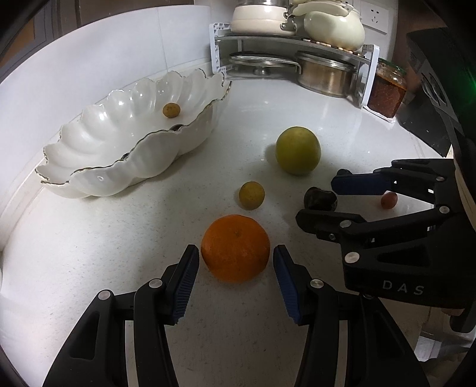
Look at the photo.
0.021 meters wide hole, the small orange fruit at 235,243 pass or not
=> No.
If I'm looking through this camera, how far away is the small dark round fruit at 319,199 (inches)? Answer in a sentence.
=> In camera coordinates, the small dark round fruit at 319,199 has a depth of 5.4 inches.
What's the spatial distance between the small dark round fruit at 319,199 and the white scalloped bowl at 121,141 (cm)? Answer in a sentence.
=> In the real scene, the small dark round fruit at 319,199 and the white scalloped bowl at 121,141 are separated by 28.2 centimeters, point to point.
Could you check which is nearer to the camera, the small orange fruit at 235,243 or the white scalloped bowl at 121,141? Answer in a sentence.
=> Weighing the small orange fruit at 235,243 against the white scalloped bowl at 121,141 for camera distance, the nearer is the small orange fruit.
